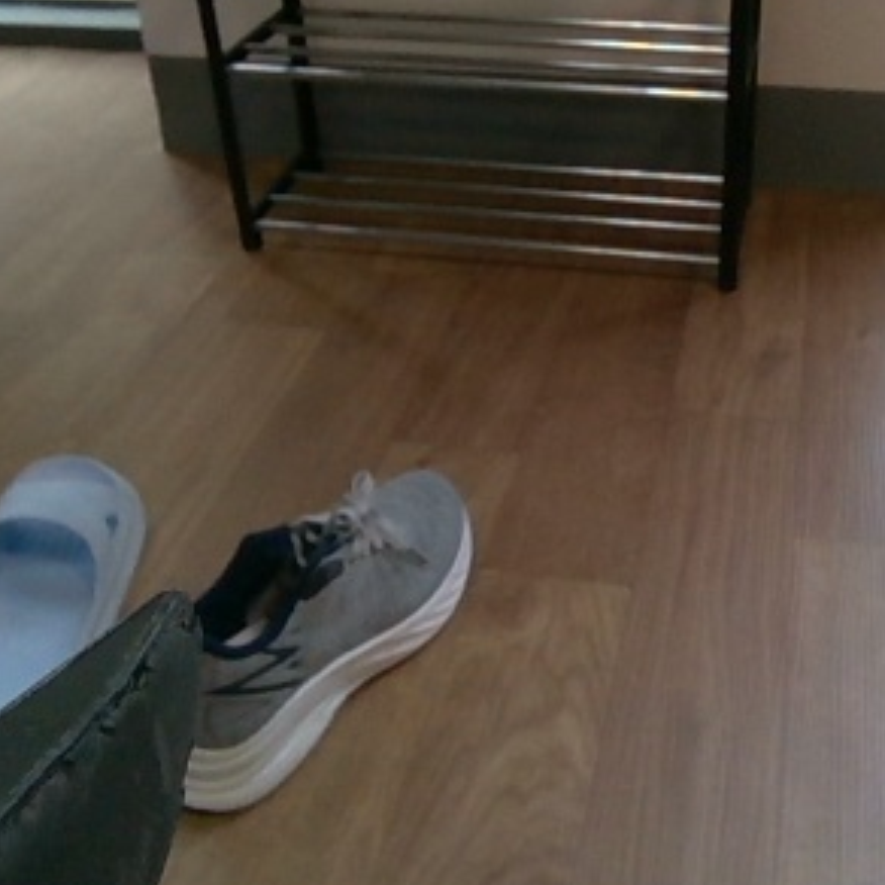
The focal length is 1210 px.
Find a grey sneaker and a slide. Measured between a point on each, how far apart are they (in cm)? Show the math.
Grey sneaker: at (325, 589), depth ≈ 74.1 cm
Slide: at (46, 571), depth ≈ 77.5 cm
Offset across the image ≈ 18.8 cm
Depth offset = 77.5 - 74.1 = 3.4 cm
Distance = sqrt(offset across the image^2 + depth offset^2) = sqrt(18.8^2 + 3.4^2) = 19.1 cm
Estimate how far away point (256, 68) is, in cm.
127.0
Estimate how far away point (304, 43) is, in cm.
131.8
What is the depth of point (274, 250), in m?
1.247
